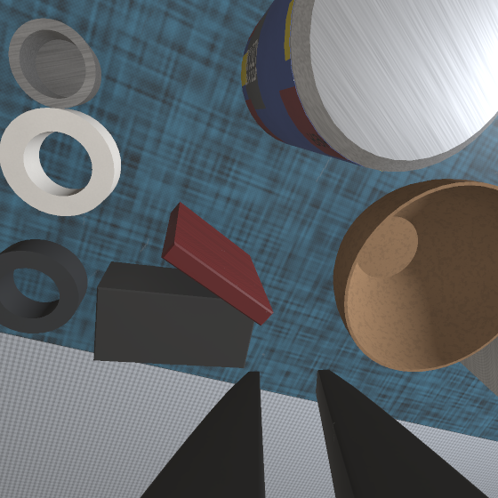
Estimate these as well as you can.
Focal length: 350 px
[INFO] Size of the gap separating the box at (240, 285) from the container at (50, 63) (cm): 6.9
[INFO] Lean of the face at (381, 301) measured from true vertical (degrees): 43
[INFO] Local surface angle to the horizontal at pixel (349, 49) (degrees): 0
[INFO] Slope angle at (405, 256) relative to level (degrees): 0
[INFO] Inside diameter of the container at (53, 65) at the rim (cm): 2.8
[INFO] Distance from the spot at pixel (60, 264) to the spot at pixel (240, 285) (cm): 10.6
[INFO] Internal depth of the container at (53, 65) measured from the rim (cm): 1.5
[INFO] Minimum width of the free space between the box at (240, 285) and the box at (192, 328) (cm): 0.7
